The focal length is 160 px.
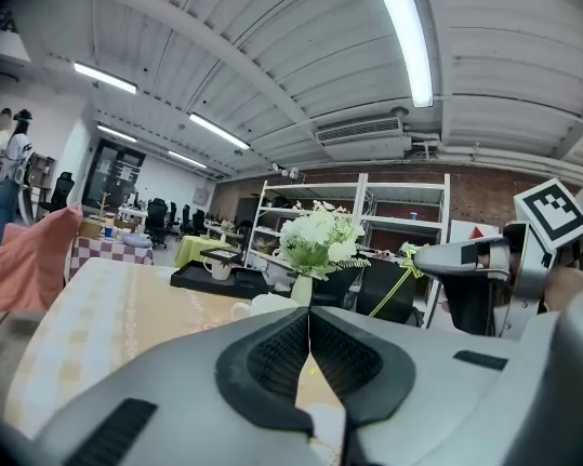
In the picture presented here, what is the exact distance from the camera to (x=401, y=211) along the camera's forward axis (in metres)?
2.055

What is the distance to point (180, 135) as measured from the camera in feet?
11.287

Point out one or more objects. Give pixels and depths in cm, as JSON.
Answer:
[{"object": "cup", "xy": [269, 302], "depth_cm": 32.1}]

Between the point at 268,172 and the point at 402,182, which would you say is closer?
the point at 402,182

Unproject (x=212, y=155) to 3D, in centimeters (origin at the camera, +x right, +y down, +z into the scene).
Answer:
(-238.1, -229.3, 439.4)

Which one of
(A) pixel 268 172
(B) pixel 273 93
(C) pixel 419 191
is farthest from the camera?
(A) pixel 268 172

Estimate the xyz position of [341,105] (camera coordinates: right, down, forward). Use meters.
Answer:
(0.650, -1.759, 1.826)

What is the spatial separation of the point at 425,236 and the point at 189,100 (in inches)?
170.87

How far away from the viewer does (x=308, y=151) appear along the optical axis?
330.0cm

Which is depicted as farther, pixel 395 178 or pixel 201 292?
pixel 395 178

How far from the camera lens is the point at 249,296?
1.613 feet

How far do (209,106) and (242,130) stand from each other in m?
0.821

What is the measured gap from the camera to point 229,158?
4.397 meters

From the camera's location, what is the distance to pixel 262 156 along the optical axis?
398.6 cm

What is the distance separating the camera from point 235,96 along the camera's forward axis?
205.4 centimetres

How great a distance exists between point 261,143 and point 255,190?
1.329 metres

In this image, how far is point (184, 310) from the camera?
331 millimetres

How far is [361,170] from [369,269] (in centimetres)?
191.2
